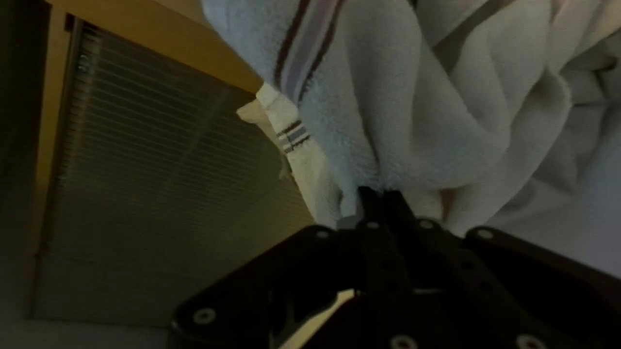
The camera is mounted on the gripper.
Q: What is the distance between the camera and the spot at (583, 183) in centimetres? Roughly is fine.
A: 34 cm
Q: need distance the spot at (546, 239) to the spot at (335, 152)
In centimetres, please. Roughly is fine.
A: 31 cm
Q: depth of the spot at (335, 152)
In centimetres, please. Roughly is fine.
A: 16 cm
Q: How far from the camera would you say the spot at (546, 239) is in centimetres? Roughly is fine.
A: 35 cm
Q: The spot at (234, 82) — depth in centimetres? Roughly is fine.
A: 35 cm
